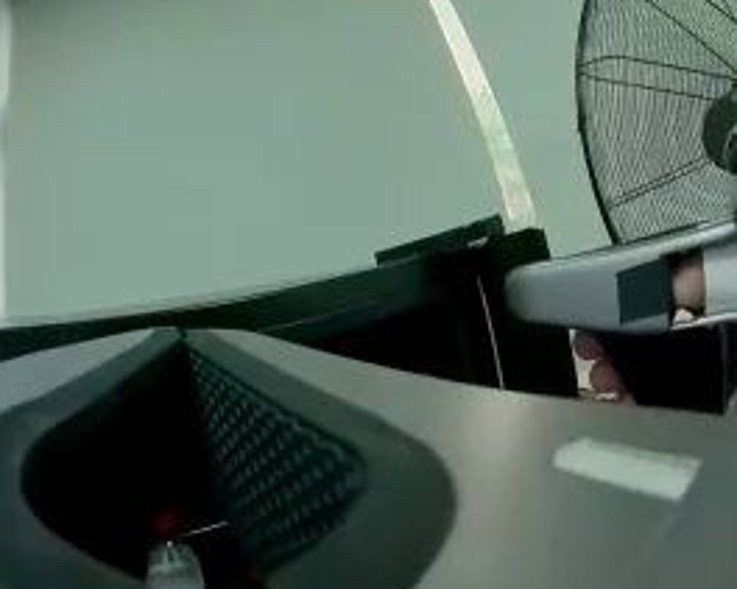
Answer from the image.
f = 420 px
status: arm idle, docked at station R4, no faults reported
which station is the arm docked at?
station R4
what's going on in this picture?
a tilted close-up shows a grey panel with a dark recess, a hand around a pale grey grip, and part of a black wire fan against a plain greenish-grey background.
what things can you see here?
a fan, fingers, a grey grip, a grey panel with a dark mesh recess, and a white label
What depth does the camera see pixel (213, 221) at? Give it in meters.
It's 1.25 m away.
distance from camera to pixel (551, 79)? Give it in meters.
Looks like 1.26 m.
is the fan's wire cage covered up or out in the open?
the fan's wire cage is out in the open.
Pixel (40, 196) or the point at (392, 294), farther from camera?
Pixel (40, 196) is the farther one.
